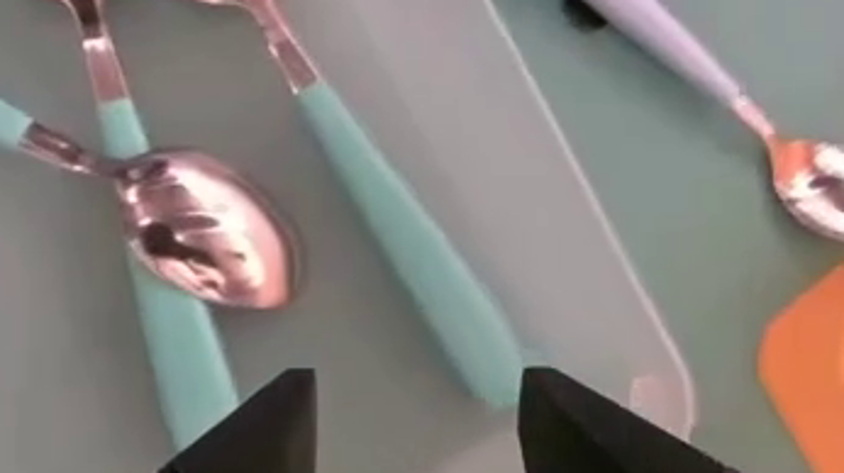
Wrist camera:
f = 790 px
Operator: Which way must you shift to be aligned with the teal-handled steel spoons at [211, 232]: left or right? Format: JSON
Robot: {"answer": "left"}
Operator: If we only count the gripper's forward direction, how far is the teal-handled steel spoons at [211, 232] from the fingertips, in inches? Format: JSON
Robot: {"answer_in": 4.3}
